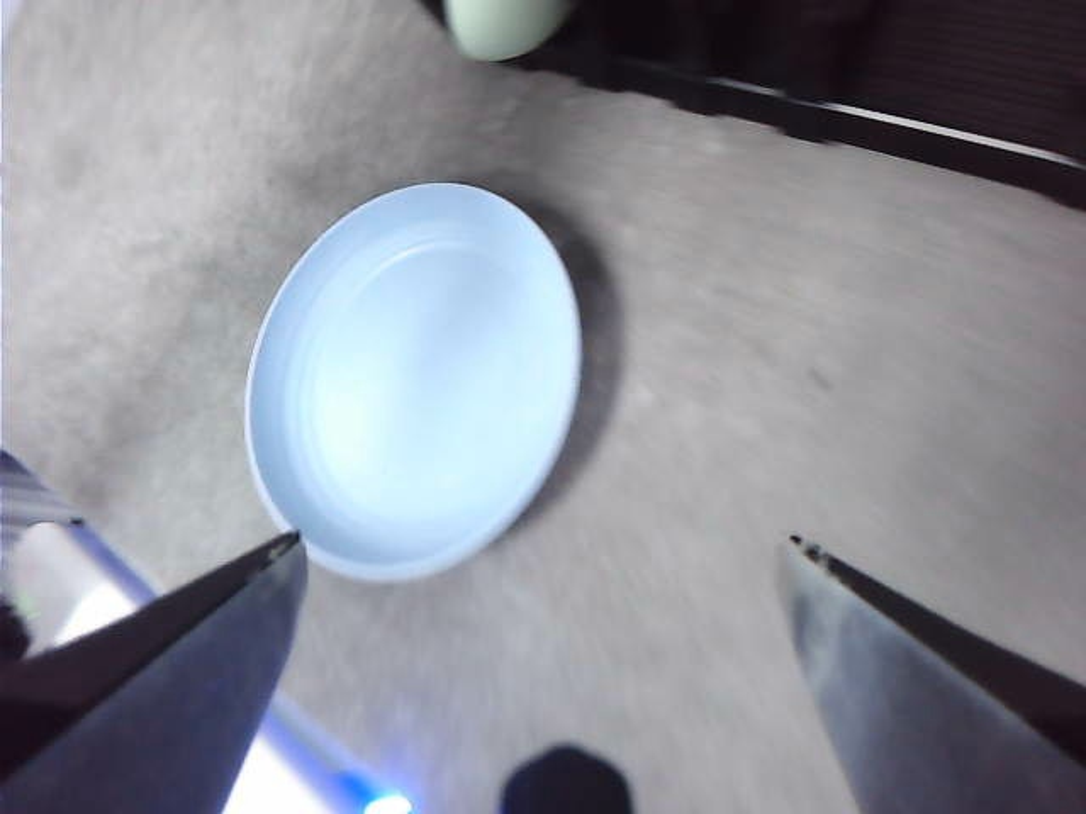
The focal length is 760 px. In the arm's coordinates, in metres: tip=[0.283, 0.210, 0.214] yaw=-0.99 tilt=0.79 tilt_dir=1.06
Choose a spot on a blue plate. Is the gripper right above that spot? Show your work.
Blue plate: at (416, 373)
Spot straight below the gripper: (759, 608)
Error right in the image: about -0.167 m
Error up in the image: about 0.119 m
Image right, in the arm's axes = (cos(yaw), sin(yaw)) = (cos(-0.99), sin(-0.99)) = (0.549, -0.836)
Image up, in the arm's axes = (-sin(yaw), cos(yaw)) = (0.836, 0.549)
Move = error right * image right + error up * image up = -0.167 * (0.549, -0.836) + 0.119 * (0.836, 0.549) = (0.008, 0.205) m
Goal = tip + move = (0.283, 0.210) + (0.008, 0.205) = (0.291, 0.415) m
Distance to move = sqrt(0.008^2 + 0.205^2) = 0.205 m
Lined up (within 0.02 m)? 0.205 >= 0.02, so no
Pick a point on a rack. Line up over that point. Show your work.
Rack: at (951, 128)
Spot straight below the gripper: (759, 608)
Error right in the image: about 0.090 m
Error up in the image: about 0.177 m
Image right, in the arm's axes = (cos(yaw), sin(yaw)) = (cos(-0.99), sin(-0.99)) = (0.549, -0.836)
Image up, in the arm's axes = (-sin(yaw), cos(yaw)) = (0.836, 0.549)
Move = error right * image right + error up * image up = 0.090 * (0.549, -0.836) + 0.177 * (0.836, 0.549) = (0.197, 0.022) m
Goal = tip + move = (0.283, 0.210) + (0.197, 0.022) = (0.480, 0.232) m
Distance to move = sqrt(0.197^2 + 0.022^2) = 0.198 m
Lined up already (within 0.02 m)? 0.198 >= 0.02, so no
